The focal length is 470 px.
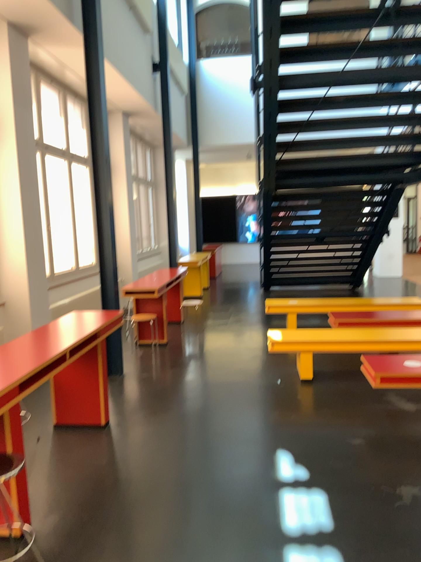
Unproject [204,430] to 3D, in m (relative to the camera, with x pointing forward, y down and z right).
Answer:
(3.76, 1.25, -0.05)

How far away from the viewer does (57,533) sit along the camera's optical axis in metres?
2.57

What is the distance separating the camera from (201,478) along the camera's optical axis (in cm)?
305

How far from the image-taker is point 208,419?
156 inches

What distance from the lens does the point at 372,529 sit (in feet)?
8.26

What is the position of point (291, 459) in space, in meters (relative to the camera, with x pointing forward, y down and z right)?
(3.27, 1.29, 0.58)

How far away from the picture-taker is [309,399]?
4285mm

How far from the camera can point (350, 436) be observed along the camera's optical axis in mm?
3562

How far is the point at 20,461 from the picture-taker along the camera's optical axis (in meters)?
2.62

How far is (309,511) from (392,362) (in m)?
1.84

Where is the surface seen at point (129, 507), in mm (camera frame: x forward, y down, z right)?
(2773, 1378, -476)

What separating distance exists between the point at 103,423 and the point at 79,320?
3.12ft

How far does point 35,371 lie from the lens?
2.68m

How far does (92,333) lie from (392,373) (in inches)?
100

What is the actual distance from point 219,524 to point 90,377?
177 cm

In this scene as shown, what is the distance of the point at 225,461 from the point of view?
3.26 metres
